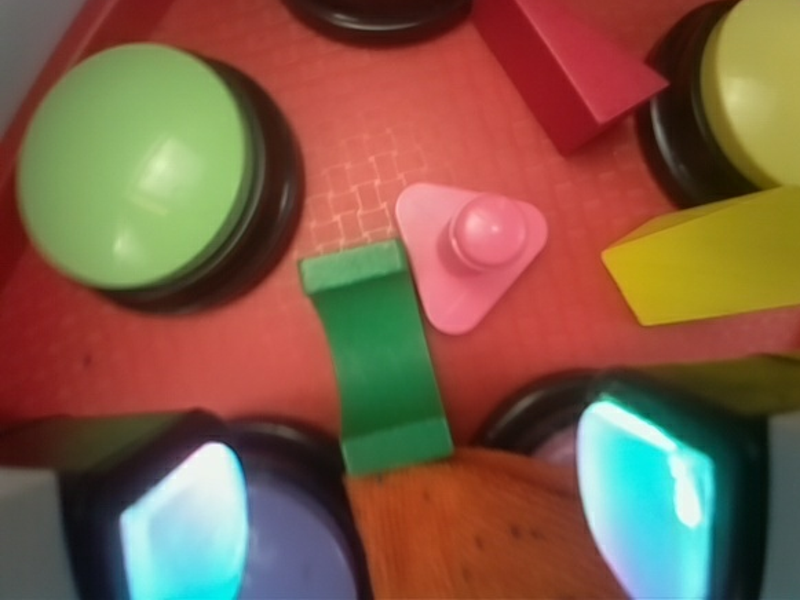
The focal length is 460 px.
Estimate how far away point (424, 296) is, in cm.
14.1
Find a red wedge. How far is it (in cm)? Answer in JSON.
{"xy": [558, 43], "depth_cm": 12.9}
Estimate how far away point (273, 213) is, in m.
0.142
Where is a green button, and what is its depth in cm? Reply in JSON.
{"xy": [131, 167], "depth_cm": 12.3}
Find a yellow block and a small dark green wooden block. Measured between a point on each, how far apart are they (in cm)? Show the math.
Yellow block: pixel (730, 263), depth: about 12.0 cm
Small dark green wooden block: pixel (379, 359), depth: about 13.9 cm
Offset in the image plane: about 10.1 cm
Depth offset = 13.9 - 12.0 = 1.9 cm
Straight-line distance = sqrt(offset in the image plane^2 + depth offset^2) = sqrt(10.1^2 + 1.9^2) = 10.3 cm
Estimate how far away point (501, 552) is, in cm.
10.3
